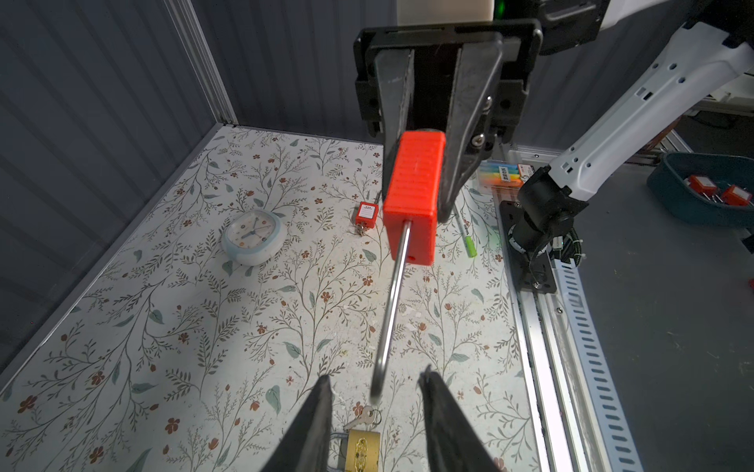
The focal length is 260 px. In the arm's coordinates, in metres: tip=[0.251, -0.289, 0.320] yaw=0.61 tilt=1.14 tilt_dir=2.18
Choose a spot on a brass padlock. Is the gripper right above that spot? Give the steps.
Brass padlock: at (361, 449)
Going straight down, the gripper lands at: (374, 389)
Error right in the image ~ -0.017 m
Error up in the image ~ -0.009 m
Image right, in the arm's axes = (cos(yaw), sin(yaw)) = (cos(0.61), sin(0.61)) = (0.820, 0.573)
Image up, in the arm's axes = (-sin(yaw), cos(yaw)) = (-0.573, 0.820)
Move = error right * image right + error up * image up = -0.017 * (0.820, 0.573) + (-0.009) * (-0.573, 0.820) = (-0.009, -0.017) m
New position = tip + move = (0.251, -0.289) + (-0.009, -0.017) = (0.242, -0.306) m
Distance to move = sqrt((-0.009)**2 + (-0.017)**2) = 0.019 m
Lined up (within 0.02 m)? 0.019 < 0.02, so yes
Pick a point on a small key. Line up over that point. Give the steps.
Small key: at (365, 417)
Going straight down, the gripper lands at: (374, 389)
Error right in the image ~ -0.014 m
Error up in the image ~ 0.024 m, ignoring height (the point only appears below the landing spot because of the viewpoint)
Image right, in the arm's axes = (cos(yaw), sin(yaw)) = (cos(0.61), sin(0.61)) = (0.820, 0.573)
Image up, in the arm's axes = (-sin(yaw), cos(yaw)) = (-0.573, 0.820)
Move = error right * image right + error up * image up = -0.014 * (0.820, 0.573) + 0.024 * (-0.573, 0.820) = (-0.025, 0.012) m
New position = tip + move = (0.251, -0.289) + (-0.025, 0.012) = (0.226, -0.277) m
Distance to move = sqrt((-0.025)**2 + 0.012**2) = 0.028 m
Lined up to begin with (within 0.02 m)? 0.028 >= 0.02, so no
